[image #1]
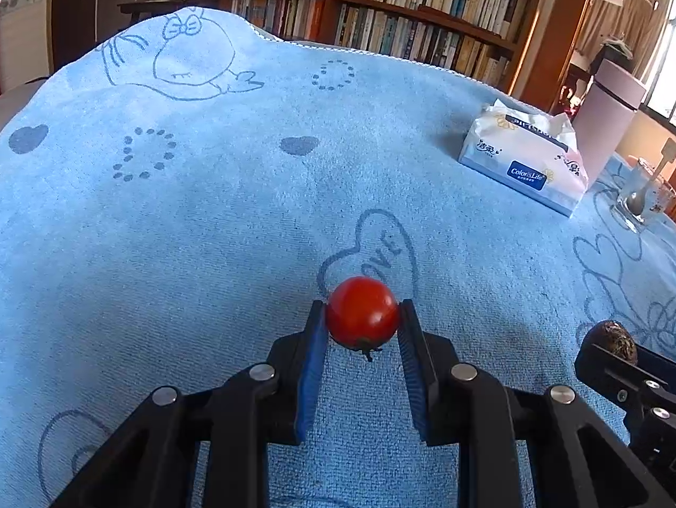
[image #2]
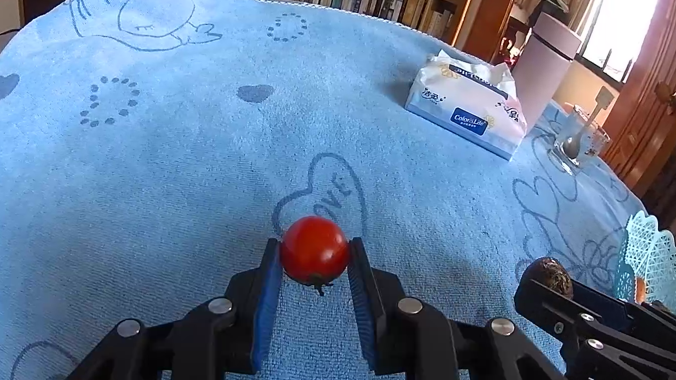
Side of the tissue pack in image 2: right.
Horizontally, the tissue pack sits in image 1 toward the right.
